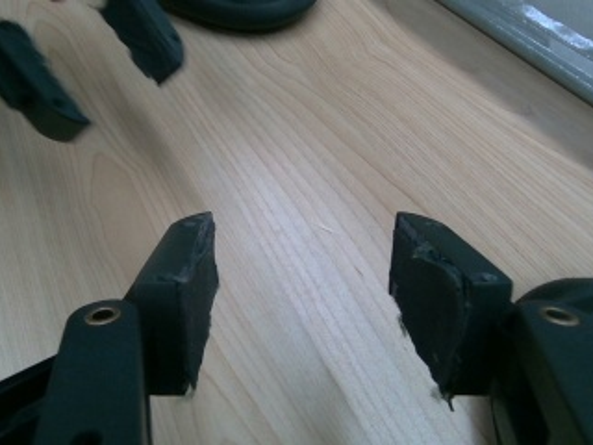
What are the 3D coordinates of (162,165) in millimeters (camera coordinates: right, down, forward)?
(-72, -30, 210)

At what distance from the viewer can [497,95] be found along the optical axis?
243 mm

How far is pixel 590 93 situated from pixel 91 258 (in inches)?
11.03

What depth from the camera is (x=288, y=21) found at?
0.908 feet

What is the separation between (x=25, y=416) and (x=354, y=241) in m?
0.15

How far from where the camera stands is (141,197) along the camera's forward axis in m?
0.20

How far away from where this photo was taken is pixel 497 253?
0.19 meters

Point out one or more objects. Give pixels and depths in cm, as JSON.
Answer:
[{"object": "two-shelf metal-framed shoe rack", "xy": [567, 56], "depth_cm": 25.2}]

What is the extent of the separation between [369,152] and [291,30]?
118 millimetres

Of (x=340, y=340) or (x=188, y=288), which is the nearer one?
(x=188, y=288)

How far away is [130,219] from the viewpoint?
0.631 feet

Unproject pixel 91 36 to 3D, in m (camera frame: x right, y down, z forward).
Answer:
(-0.142, -0.129, 0.269)

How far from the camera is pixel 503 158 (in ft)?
0.71

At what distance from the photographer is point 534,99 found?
24.1cm

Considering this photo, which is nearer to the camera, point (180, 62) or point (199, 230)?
point (199, 230)

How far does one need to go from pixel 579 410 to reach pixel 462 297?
0.081ft

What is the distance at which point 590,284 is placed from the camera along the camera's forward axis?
0.513 ft
